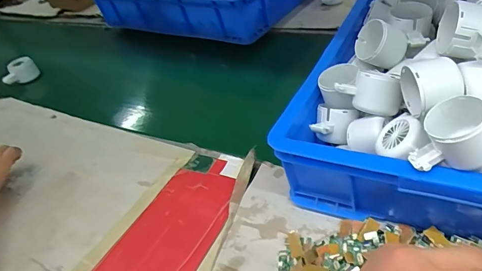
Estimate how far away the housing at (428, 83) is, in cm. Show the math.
Edges: (402, 96), (459, 68)
Actual size ~ 6.6 cm
Size in pixels = sqrt((459 - 402)**2 + (96 - 68)**2) = 64 px
Focal length ~ 360 px
Depth = focal length * actual size / size in pixels = 360 * 6.6 / 64 = 37.1 cm
